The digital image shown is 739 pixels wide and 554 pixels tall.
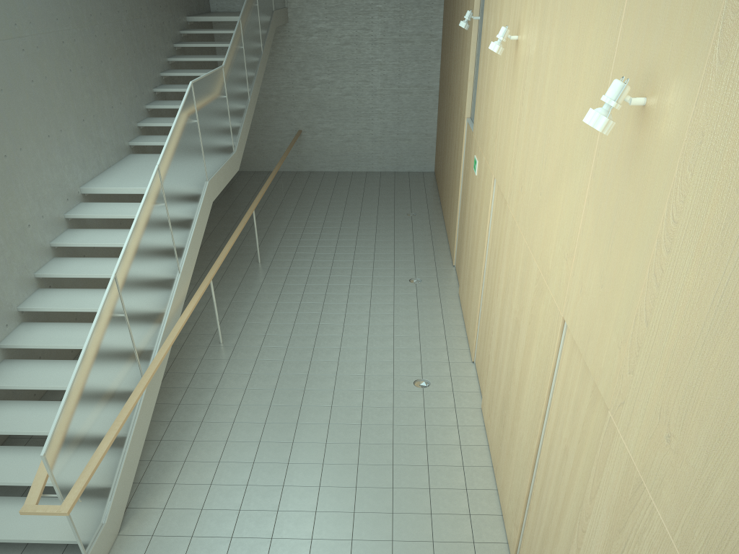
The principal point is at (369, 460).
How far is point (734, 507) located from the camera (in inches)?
66.9

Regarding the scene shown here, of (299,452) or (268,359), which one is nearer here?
(299,452)

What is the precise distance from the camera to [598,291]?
2.84m

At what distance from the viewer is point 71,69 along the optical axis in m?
7.09

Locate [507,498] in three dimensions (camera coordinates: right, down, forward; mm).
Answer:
(1104, 301, 4899)

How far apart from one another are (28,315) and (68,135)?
2.35m

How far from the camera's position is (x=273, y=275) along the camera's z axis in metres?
9.27

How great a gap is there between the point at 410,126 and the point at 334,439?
10543mm

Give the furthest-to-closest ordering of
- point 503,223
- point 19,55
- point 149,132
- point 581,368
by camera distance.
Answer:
point 149,132
point 19,55
point 503,223
point 581,368

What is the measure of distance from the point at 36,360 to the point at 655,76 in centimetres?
565

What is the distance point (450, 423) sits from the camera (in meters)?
6.18

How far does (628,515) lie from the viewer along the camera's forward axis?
2440 mm

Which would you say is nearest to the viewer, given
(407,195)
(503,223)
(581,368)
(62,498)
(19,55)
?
(581,368)

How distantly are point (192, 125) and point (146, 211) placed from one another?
188cm

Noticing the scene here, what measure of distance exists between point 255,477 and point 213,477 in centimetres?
38

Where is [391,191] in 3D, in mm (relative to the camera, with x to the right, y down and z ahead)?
(461, -5638, 12849)

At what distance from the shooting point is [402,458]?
5.73 m

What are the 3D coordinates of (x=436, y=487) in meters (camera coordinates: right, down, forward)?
(0.59, 0.24, 5.40)

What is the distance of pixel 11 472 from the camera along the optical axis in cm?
508

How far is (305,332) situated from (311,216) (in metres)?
4.80

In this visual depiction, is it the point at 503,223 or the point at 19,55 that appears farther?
the point at 19,55

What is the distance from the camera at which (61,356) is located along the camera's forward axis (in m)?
6.99

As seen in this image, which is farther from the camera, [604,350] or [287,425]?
[287,425]
